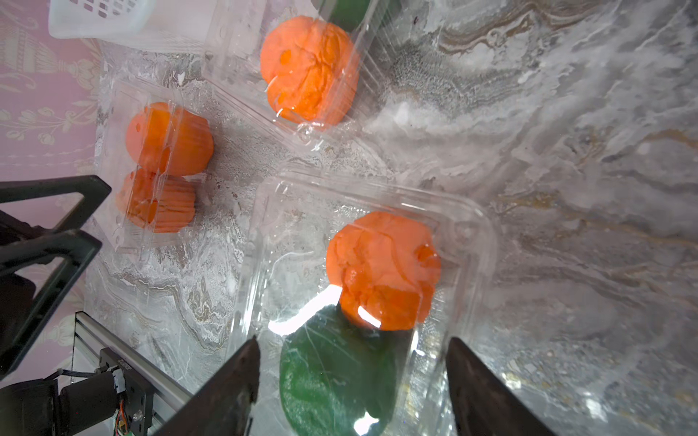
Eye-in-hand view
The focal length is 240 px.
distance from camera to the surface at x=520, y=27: 14.2 centimeters
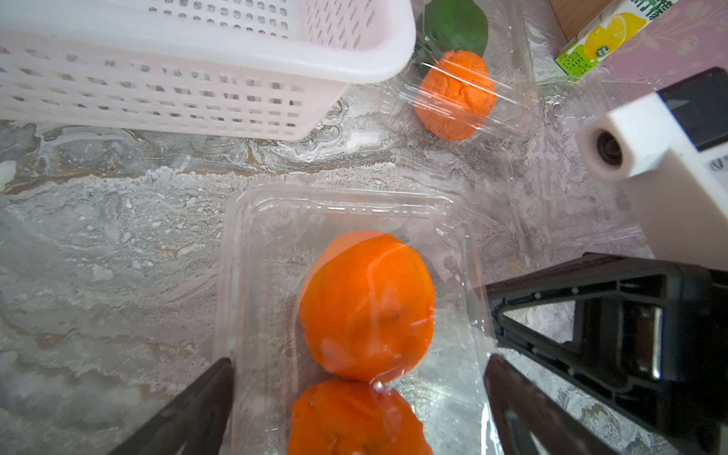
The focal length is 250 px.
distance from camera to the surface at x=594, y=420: 21.5 centimeters
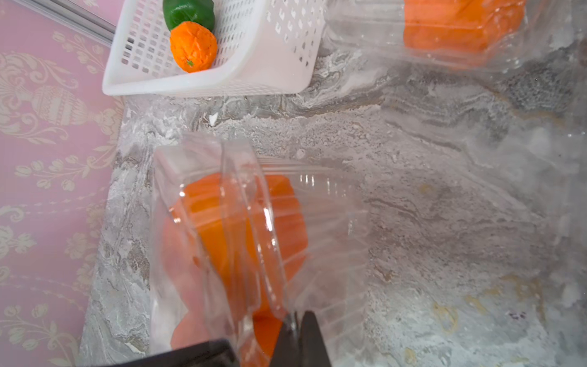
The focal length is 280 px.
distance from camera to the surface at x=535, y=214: 15.4 centimeters
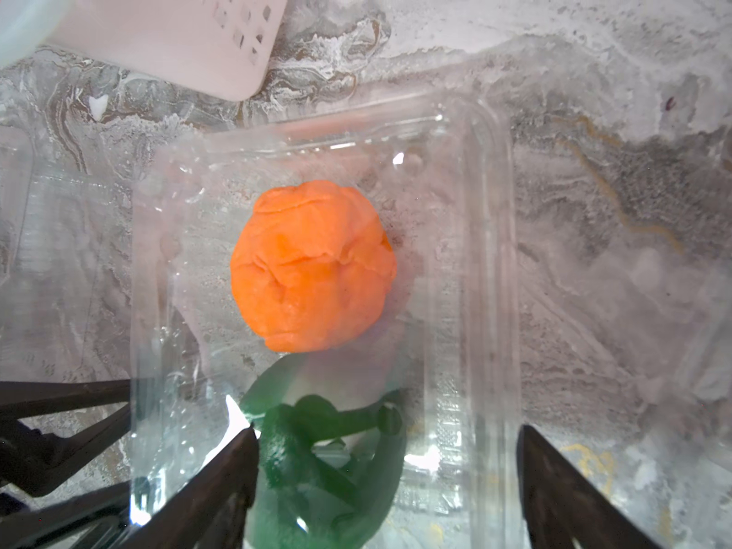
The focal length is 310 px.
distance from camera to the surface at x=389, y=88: 15.7 centimeters
